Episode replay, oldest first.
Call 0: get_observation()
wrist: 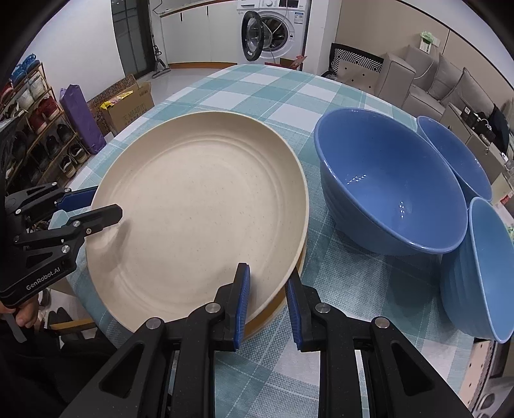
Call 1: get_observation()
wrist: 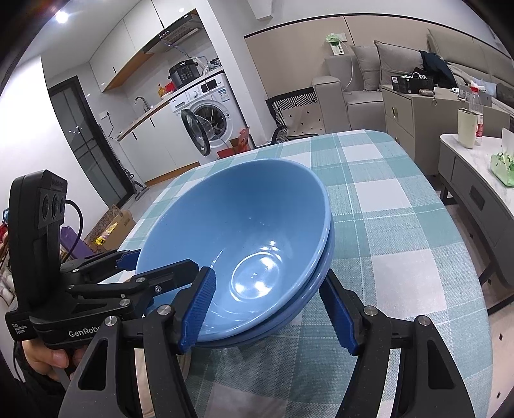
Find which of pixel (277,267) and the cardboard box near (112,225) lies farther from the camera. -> the cardboard box near (112,225)
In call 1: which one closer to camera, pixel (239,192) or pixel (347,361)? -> pixel (347,361)
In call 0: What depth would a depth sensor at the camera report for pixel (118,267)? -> 5.4 inches
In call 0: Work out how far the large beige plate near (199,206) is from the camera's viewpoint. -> 6.2 inches
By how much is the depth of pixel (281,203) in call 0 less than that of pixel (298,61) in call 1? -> 51.8 inches
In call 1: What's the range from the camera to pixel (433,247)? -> 6.5 inches
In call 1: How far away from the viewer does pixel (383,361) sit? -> 1.8 inches
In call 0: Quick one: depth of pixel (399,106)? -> 37.3 inches
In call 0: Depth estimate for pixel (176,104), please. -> 12.7 inches
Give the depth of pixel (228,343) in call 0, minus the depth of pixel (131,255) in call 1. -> -3.8 inches
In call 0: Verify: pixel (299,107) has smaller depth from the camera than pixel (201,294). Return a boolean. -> false
